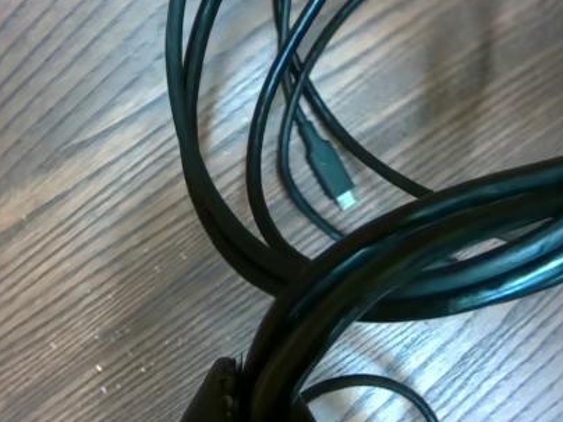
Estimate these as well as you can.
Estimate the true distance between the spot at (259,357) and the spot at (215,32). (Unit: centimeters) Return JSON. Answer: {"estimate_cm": 14.9}
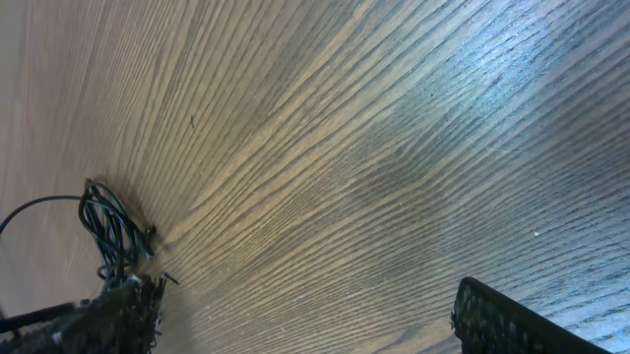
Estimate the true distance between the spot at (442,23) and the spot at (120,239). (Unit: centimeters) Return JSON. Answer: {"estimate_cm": 40.1}
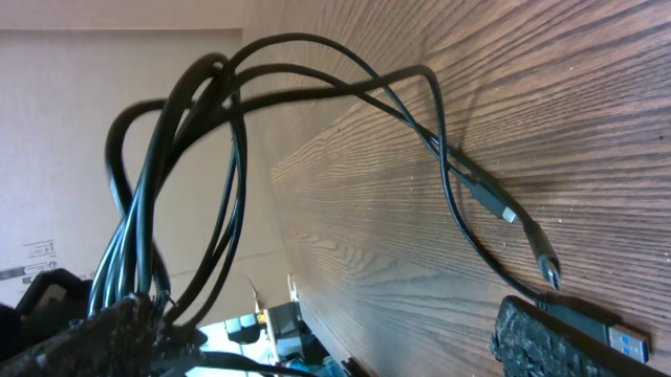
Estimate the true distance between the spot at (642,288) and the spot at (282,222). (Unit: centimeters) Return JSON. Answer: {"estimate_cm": 83.4}
